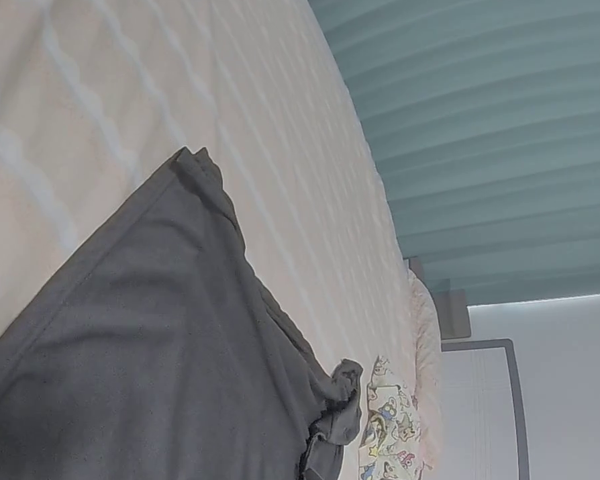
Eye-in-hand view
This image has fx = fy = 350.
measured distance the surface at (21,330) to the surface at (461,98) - 1.677 m
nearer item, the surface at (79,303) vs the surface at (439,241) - the surface at (79,303)
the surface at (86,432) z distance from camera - 0.145 m
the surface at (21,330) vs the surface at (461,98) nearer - the surface at (21,330)
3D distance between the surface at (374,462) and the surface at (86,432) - 0.602 m
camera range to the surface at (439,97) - 1.466 m
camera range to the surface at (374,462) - 0.583 m
